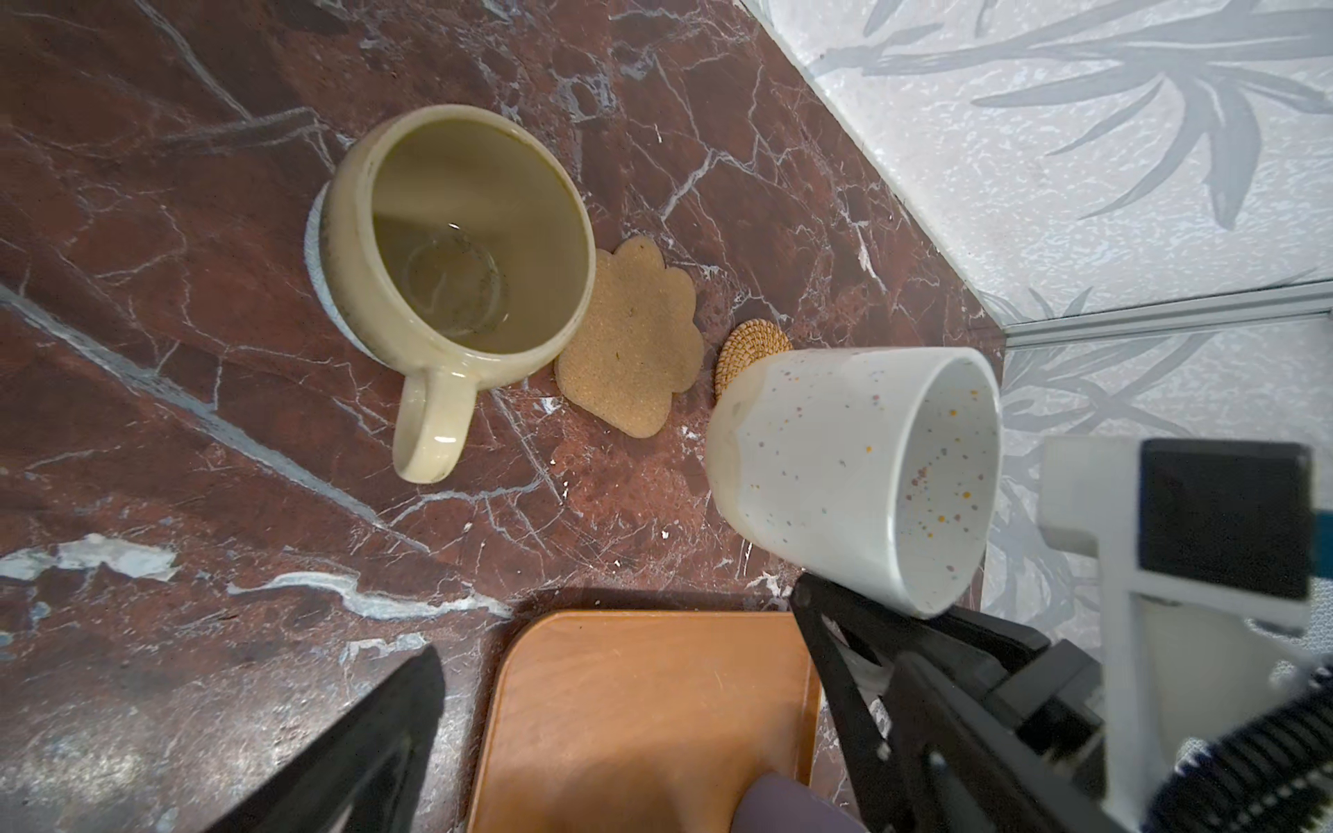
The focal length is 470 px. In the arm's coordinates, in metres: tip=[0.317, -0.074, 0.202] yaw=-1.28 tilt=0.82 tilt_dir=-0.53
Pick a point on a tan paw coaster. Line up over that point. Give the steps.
Tan paw coaster: at (632, 359)
Spot straight below the gripper: (433, 537)
Error right in the image ≈ 0.119 m
Error up in the image ≈ 0.098 m
Image right, in the arm's axes = (cos(yaw), sin(yaw)) = (cos(-1.28), sin(-1.28)) = (0.287, -0.958)
Image up, in the arm's axes = (-sin(yaw), cos(yaw)) = (0.958, 0.287)
Move = error right × image right + error up × image up = 0.119 × (0.287, -0.958) + 0.098 × (0.958, 0.287) = (0.128, -0.086) m
Target = tip + move = (0.317, -0.074) + (0.128, -0.086) = (0.445, -0.160) m
Length of the move = √(0.128² + (-0.086)²) = 0.154 m
Lined up to begin with (within 0.02 m)? 0.154 ≥ 0.02, so no
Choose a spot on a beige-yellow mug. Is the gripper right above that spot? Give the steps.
Beige-yellow mug: at (451, 255)
Spot straight below the gripper: (433, 537)
Error right in the image ≈ 0.002 m
Error up in the image ≈ 0.136 m
Image right, in the arm's axes = (cos(yaw), sin(yaw)) = (cos(-1.28), sin(-1.28)) = (0.287, -0.958)
Image up, in the arm's axes = (-sin(yaw), cos(yaw)) = (0.958, 0.287)
Move = error right × image right + error up × image up = 0.002 × (0.287, -0.958) + 0.136 × (0.958, 0.287) = (0.131, 0.037) m
Target = tip + move = (0.317, -0.074) + (0.131, 0.037) = (0.448, -0.037) m
Length of the move = √(0.131² + 0.037²) = 0.136 m
Lined up (within 0.02 m)? 0.136 ≥ 0.02, so no
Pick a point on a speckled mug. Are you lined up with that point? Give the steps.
Speckled mug: at (854, 441)
Spot straight below the gripper: (433, 537)
Error right in the image ≈ 0.087 m
Error up in the image ≈ 0.046 m
Image right, in the arm's axes = (cos(yaw), sin(yaw)) = (cos(-1.28), sin(-1.28)) = (0.287, -0.958)
Image up, in the arm's axes = (-sin(yaw), cos(yaw)) = (0.958, 0.287)
Move = error right × image right + error up × image up = 0.087 × (0.287, -0.958) + 0.046 × (0.958, 0.287) = (0.069, -0.070) m
Target = tip + move = (0.317, -0.074) + (0.069, -0.070) = (0.386, -0.144) m
Length of the move = √(0.069² + (-0.070)²) = 0.098 m
Lined up (within 0.02 m)? 0.098 ≥ 0.02, so no
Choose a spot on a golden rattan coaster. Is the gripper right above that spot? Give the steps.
Golden rattan coaster: at (757, 339)
Spot straight below the gripper: (433, 537)
Error right in the image ≈ 0.246 m
Error up in the image ≈ 0.126 m
Image right, in the arm's axes = (cos(yaw), sin(yaw)) = (cos(-1.28), sin(-1.28)) = (0.287, -0.958)
Image up, in the arm's axes = (-sin(yaw), cos(yaw)) = (0.958, 0.287)
Move = error right × image right + error up × image up = 0.246 × (0.287, -0.958) + 0.126 × (0.958, 0.287) = (0.191, -0.200) m
Target = tip + move = (0.317, -0.074) + (0.191, -0.200) = (0.508, -0.274) m
Length of the move = √(0.191² + (-0.200)²) = 0.277 m
Lined up (within 0.02 m)? 0.277 ≥ 0.02, so no
